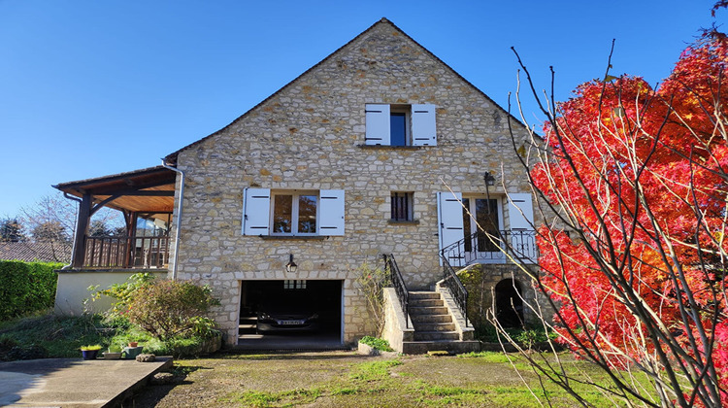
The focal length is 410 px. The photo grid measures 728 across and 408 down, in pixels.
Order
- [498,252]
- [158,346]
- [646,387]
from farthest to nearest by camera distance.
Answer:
[498,252]
[158,346]
[646,387]

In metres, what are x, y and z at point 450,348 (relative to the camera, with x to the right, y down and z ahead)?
(1.48, 2.46, 7.00)

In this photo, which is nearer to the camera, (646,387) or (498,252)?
(646,387)

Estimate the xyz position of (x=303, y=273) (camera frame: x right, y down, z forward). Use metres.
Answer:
(-1.32, 1.51, 8.97)

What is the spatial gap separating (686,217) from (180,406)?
465 cm

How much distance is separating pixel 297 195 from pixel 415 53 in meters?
4.69

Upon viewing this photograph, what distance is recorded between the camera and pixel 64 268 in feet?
29.7

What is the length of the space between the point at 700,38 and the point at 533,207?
6076 millimetres

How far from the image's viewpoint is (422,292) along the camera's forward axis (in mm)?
8633

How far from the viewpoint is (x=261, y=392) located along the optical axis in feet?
14.3

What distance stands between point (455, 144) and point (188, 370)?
7329mm

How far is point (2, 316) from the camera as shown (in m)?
10.1

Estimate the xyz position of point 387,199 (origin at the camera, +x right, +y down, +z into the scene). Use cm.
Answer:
(55, -10, 948)

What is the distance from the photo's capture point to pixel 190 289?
7395 millimetres

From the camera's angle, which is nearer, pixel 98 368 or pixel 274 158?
pixel 98 368

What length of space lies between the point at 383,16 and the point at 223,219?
642 cm

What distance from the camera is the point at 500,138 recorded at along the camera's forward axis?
9.99 m

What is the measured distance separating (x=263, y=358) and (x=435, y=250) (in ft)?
14.2

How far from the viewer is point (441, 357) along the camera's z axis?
6.63m

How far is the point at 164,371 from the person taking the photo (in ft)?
17.3

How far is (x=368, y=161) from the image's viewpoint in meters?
9.69

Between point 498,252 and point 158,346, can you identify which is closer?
point 158,346

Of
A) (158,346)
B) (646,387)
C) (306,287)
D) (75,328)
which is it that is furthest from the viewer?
(306,287)
